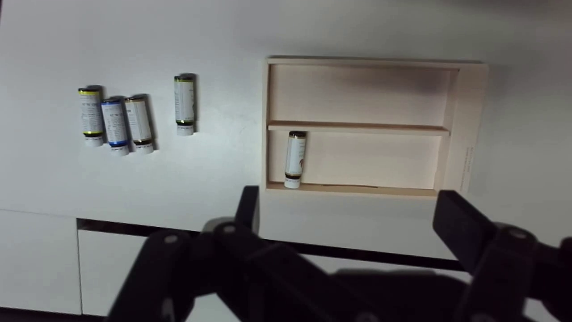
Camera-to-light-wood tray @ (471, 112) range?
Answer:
From the viewpoint of this photo, the light-wood tray @ (471, 112) is 43.1 cm away.
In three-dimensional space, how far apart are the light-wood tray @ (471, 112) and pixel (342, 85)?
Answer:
Going straight from the light-wood tray @ (471, 112) to pixel (342, 85) covers 17.1 cm.
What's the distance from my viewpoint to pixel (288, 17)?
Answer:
The distance from the camera to pixel (288, 17) comes out to 42.3 cm.
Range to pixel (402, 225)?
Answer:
Pixel (402, 225) sits 49.9 cm from the camera.
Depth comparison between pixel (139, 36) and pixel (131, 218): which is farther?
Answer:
Of pixel (139, 36) and pixel (131, 218), the camera is farther from pixel (131, 218).
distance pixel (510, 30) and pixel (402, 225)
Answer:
The actual distance between pixel (510, 30) and pixel (402, 225) is close to 29.9 cm.
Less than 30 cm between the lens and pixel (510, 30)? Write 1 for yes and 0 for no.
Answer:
0
